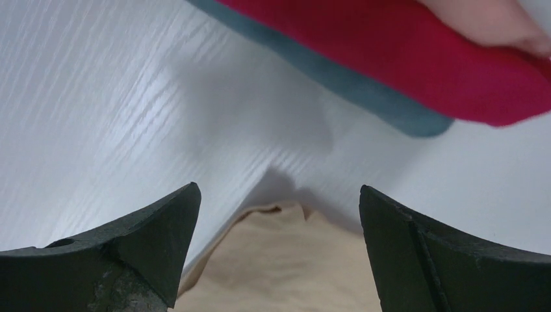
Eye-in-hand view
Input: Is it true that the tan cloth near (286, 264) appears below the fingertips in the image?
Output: Yes.
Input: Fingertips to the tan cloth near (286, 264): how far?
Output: It measures 90 mm.
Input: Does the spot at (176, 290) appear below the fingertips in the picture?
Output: Yes.
